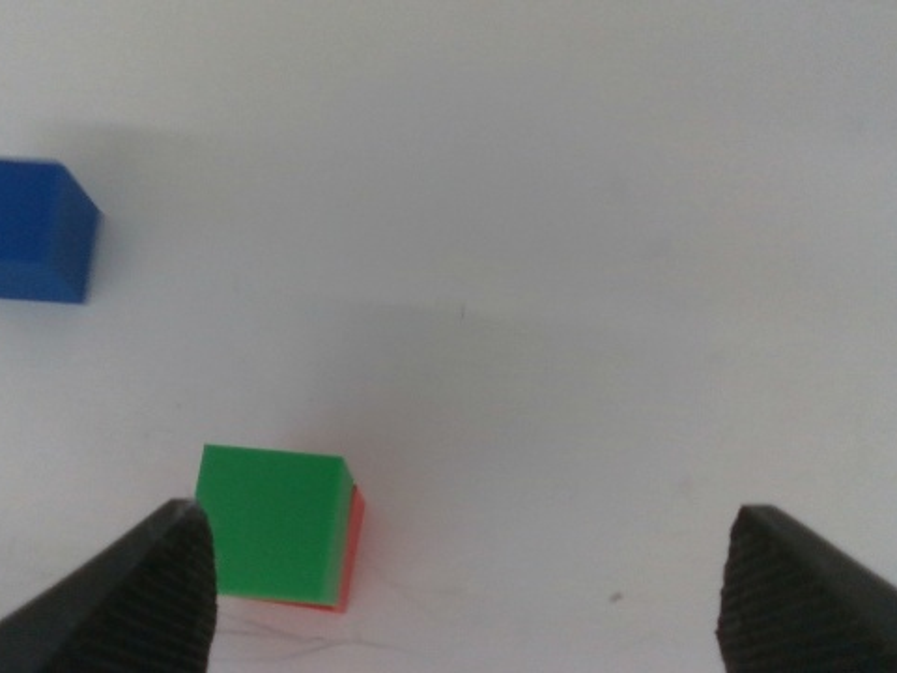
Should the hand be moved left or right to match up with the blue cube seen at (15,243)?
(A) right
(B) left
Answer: B
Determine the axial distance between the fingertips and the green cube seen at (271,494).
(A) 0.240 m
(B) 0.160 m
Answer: B
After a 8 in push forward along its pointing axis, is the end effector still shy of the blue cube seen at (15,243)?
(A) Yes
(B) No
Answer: A
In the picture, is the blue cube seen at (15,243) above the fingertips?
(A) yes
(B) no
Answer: A
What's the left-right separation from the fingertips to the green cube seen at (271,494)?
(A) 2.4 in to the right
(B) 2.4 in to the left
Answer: B
